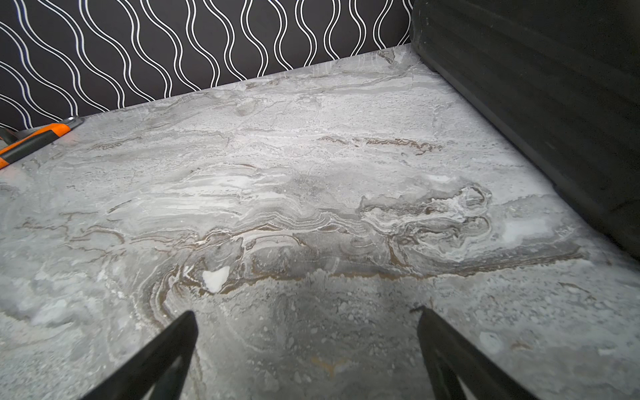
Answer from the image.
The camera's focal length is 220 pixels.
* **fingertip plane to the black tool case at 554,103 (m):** 0.100
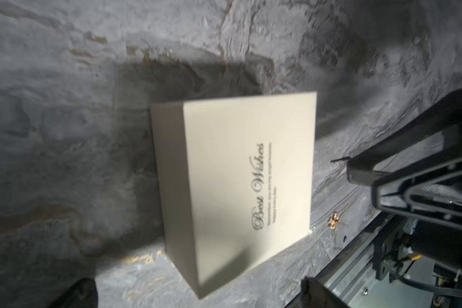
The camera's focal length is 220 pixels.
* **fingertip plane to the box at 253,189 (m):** 0.022
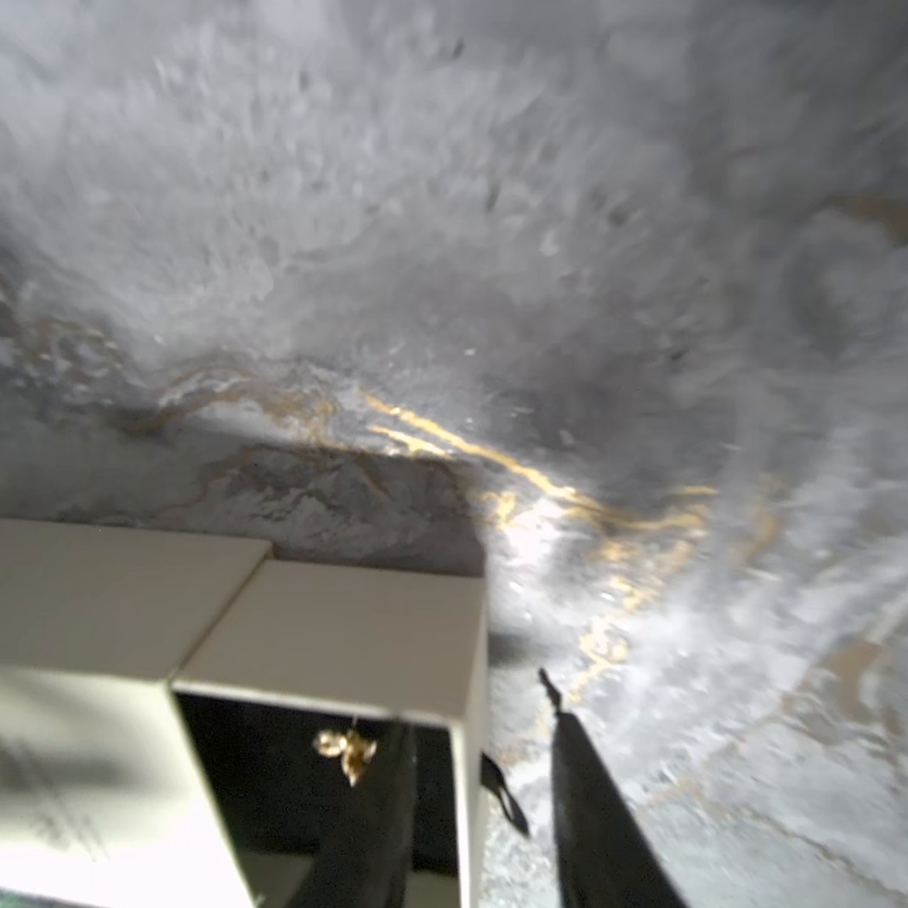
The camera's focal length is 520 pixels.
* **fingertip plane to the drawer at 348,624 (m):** 0.010
